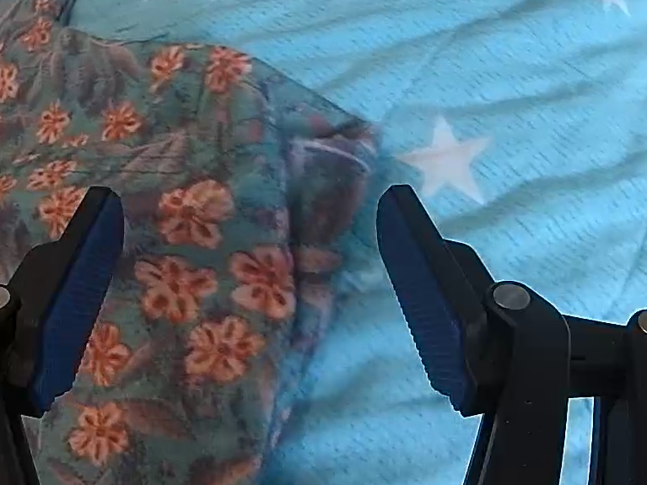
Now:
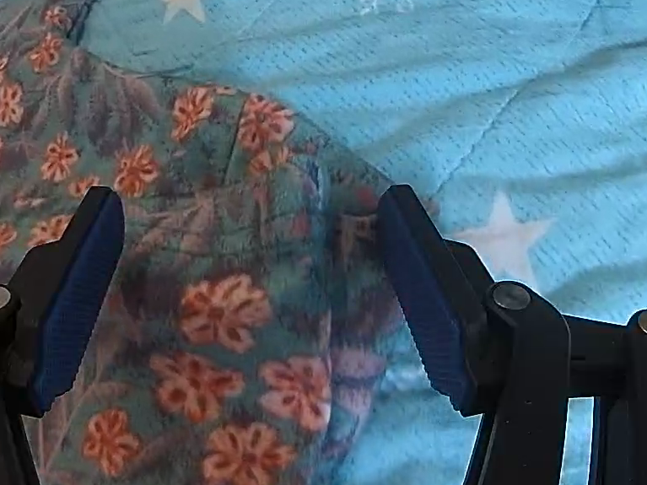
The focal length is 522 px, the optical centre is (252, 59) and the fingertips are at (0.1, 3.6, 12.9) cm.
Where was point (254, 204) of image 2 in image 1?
[218, 123]
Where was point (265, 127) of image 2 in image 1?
[228, 71]
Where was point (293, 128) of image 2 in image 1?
[252, 70]
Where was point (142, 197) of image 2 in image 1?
[126, 140]
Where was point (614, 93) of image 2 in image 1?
[545, 31]
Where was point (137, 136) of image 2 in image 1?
[121, 95]
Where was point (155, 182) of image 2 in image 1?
[137, 130]
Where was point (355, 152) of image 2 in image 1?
[309, 88]
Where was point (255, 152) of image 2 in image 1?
[221, 93]
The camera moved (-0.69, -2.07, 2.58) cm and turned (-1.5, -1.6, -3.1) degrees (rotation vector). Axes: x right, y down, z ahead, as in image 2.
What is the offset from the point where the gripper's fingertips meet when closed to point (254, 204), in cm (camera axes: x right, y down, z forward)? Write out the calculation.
In image 1: (218, 123)
Lens distortion: small
Corrected for the turn = (218, 123) rotated by (1.5, 1.6, 3.1) degrees = (230, 108)
Parallax in y = 108 − 204 = -96 px
Pixels from centre = 108 − 59 = 49 px
Depth = (focal length × move down − pixels from centre × move ahead) ÷ parallax = (522 × (-2.07) − 49 × 2.58) ÷ (-96) = (-1080.54 − 126.42) ÷ (-96) = -1206.96 ÷ (-96) = 12.6 cm
Right of the camera = (x − centre x) × depth ÷ focal length = (254 − 252) × 12.6 ÷ 522 = 0.0 cm
Down from the camera = (y − centre y) × depth ÷ focal length = (204 − 59) × 12.6 ÷ 522 = 3.5 cm
From the fingertips = (right, down, depth) − fingertips = (0.0, 3.5, 12.6) − (0.1, 3.6, 12.9) = (-0.1, -0.1, -0.3) cm
Between the fingers? yes
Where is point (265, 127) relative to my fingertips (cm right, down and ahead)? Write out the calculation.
In image 1: (228, 71)
Lens distortion: small
Corrected for the turn = (228, 71) rotated by (1.5, 1.6, 3.1) degrees = (242, 56)
Parallax in y = 56 − 127 = -71 px
Pixels from centre = 56 − 59 = -3 px
Depth = (focal length × move down − pixels from centre × move ahead) ÷ parallax = (522 × (-2.07) − (-3) × 2.58) ÷ (-71) = (-1080.54 − (-7.74)) ÷ (-71) = -1072.8 ÷ (-71) = 15.1 cm
Right of the camera = (x − centre x) × depth ÷ focal length = (265 − 252) × 15.1 ÷ 522 = 0.4 cm
Down from the camera = (y − centre y) × depth ÷ focal length = (127 − 59) × 15.1 ÷ 522 = 2.0 cm
From the fingertips = (right, down, depth) − fingertips = (0.4, 2.0, 15.1) − (0.1, 3.6, 12.9) = (0.3, -1.6, 2.2) cm
Between the fingers? no
